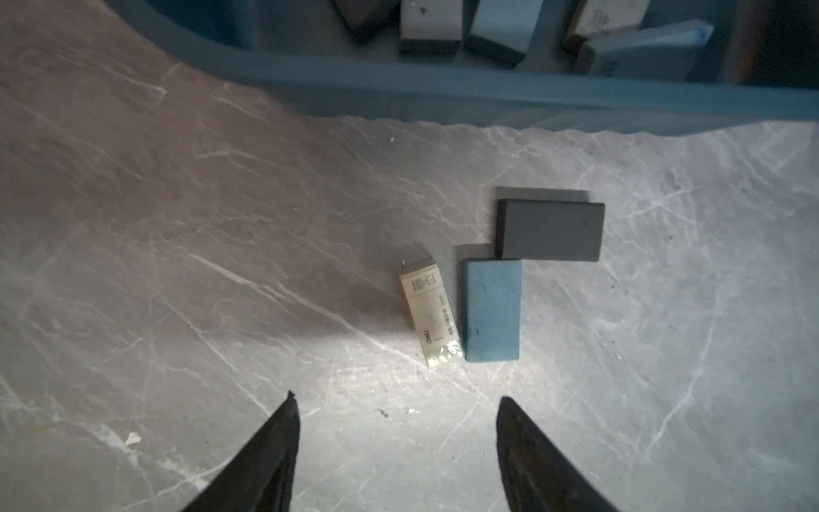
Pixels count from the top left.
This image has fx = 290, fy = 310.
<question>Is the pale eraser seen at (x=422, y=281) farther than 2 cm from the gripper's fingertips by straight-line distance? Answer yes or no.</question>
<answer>yes</answer>
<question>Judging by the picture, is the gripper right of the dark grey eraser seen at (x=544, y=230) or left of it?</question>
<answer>left</answer>
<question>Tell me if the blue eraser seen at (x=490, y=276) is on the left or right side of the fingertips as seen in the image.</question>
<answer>right</answer>
